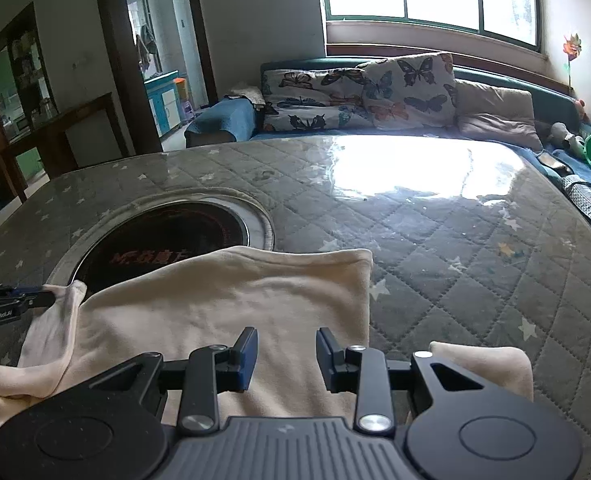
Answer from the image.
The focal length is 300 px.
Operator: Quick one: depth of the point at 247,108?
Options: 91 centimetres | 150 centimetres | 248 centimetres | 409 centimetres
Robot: 150 centimetres
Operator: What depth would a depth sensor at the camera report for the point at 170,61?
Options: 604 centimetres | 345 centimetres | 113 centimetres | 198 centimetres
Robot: 345 centimetres
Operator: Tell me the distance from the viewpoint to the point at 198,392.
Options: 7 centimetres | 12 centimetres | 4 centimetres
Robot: 7 centimetres
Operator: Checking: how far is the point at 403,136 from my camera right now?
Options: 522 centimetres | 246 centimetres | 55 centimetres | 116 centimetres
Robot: 55 centimetres
